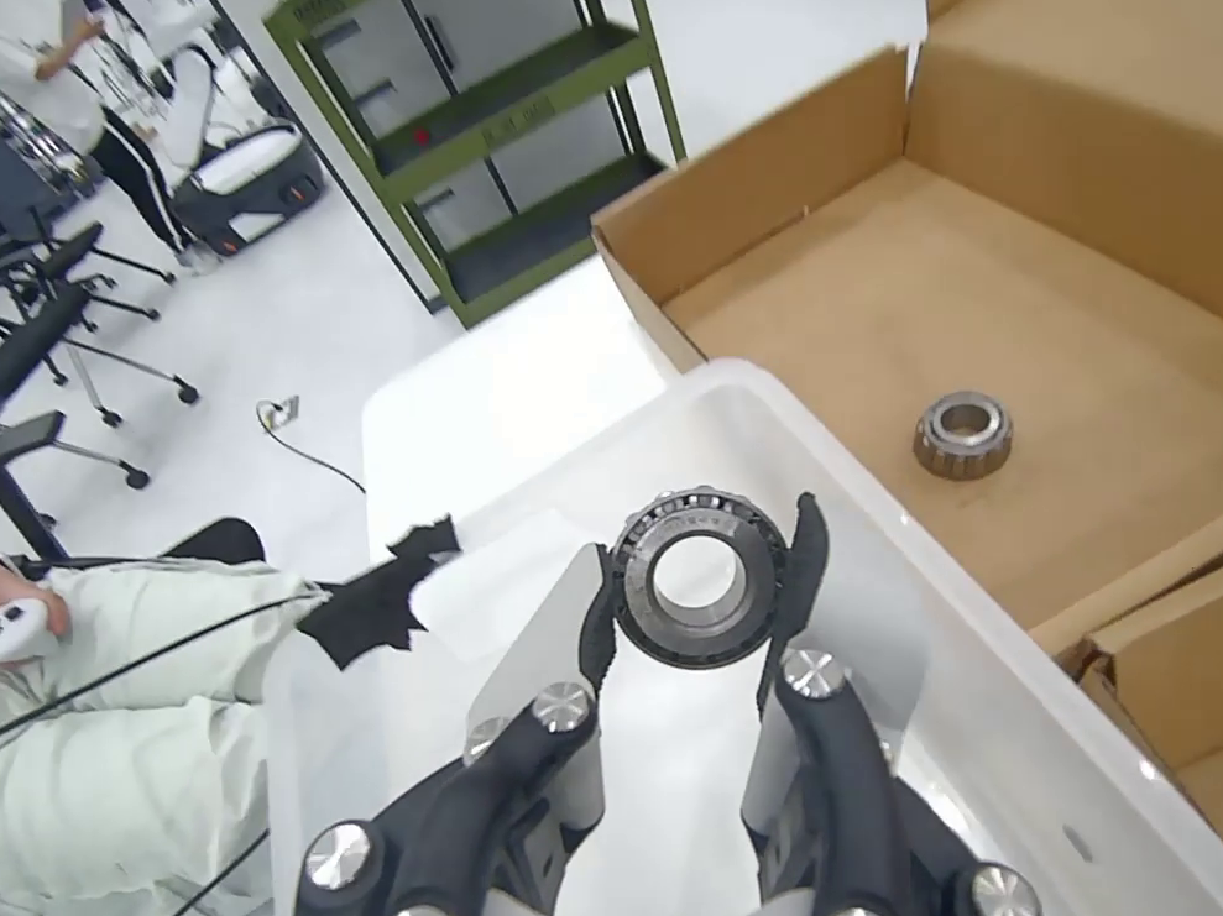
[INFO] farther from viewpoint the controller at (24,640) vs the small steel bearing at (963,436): The controller
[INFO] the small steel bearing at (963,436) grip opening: 0.04 m
